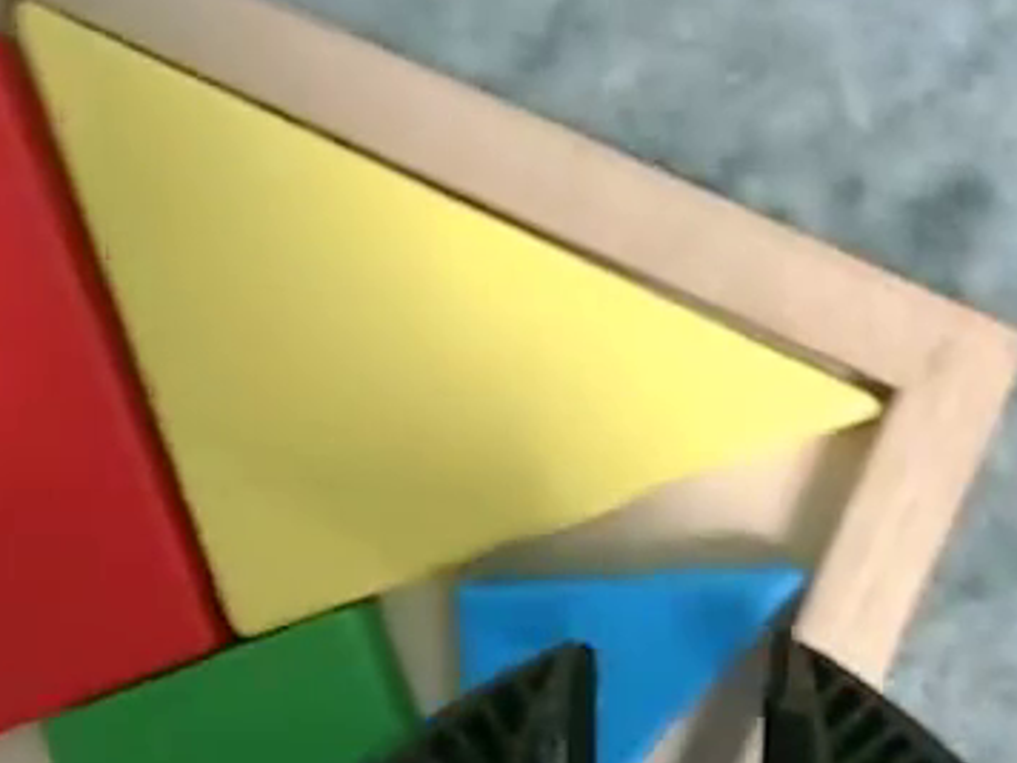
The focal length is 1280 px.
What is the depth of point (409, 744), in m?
0.104
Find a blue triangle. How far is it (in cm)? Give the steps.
Pixel: (669, 630)
Edges: (627, 575), (637, 761)
Apparent span = √((637 − 627)² + (761 − 575)²) = 186 px
Physical span ≈ 1.9 cm
Depth = focal length × physical span ÷ apparent span = 1280 × 1.9 ÷ 186 = 13.1 cm
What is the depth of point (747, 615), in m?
0.129
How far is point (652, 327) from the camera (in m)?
0.130
